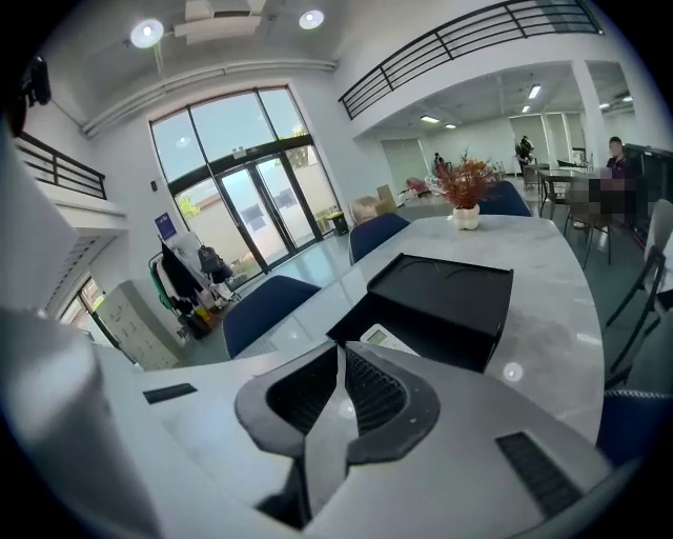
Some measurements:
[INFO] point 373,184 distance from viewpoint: 4097 mm.
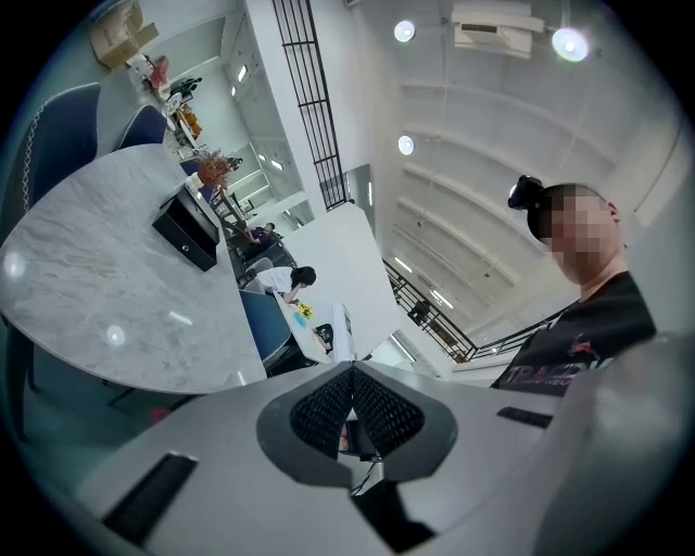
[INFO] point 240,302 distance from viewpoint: 611 mm.
